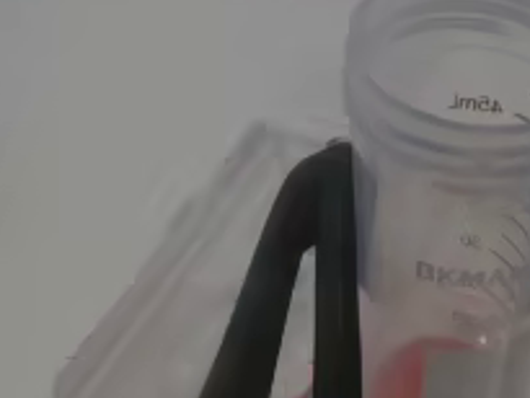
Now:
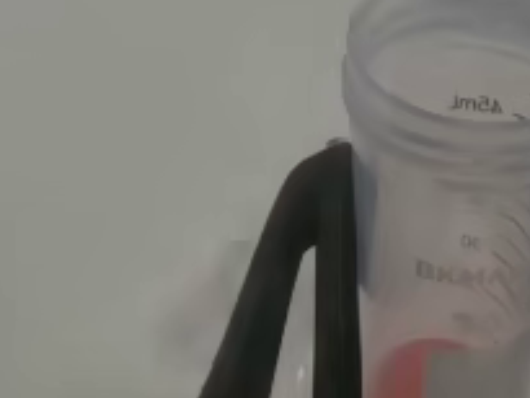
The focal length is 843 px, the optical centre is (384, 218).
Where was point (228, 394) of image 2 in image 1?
on the gripper
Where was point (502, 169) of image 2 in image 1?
moved
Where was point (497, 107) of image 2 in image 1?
moved
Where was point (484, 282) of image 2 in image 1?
moved
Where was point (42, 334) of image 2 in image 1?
out of view
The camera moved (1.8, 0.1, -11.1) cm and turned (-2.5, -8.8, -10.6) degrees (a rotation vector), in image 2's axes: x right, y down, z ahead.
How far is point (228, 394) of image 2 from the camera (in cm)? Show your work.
In image 1: it moves with the camera, so can't triangulate
Depth by eye: about 8.8 cm
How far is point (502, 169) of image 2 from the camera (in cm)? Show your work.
In image 1: it moved, so can't triangulate
Depth by eye: about 10.6 cm
